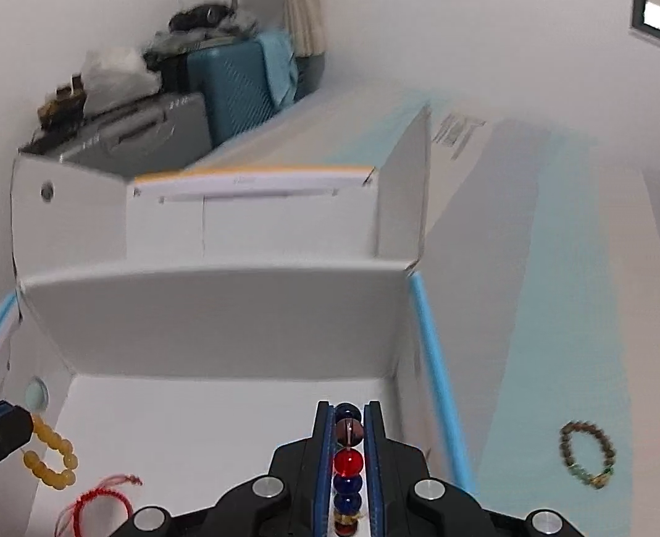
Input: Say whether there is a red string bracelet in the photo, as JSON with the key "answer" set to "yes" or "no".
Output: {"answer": "yes"}
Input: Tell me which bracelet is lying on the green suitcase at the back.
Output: No bracelet is on that suitcase; a light blue cloth is draped over it instead.
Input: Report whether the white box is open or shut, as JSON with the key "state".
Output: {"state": "open"}
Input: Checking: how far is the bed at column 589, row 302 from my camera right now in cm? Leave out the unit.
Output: 41
